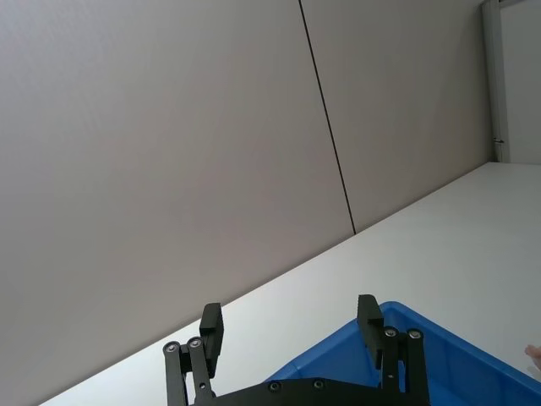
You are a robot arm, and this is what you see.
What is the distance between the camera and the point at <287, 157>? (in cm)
The camera is 56.9 centimeters from the point at <287, 157>.
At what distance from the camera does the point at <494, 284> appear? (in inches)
About 16.6 inches.
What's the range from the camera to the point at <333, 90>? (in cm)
It's about 58.7 centimeters away.
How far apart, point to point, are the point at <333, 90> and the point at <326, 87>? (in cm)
roughly 1.4 centimeters
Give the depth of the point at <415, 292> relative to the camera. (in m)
It's roughly 0.452 meters from the lens.
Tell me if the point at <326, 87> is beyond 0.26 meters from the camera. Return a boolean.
True
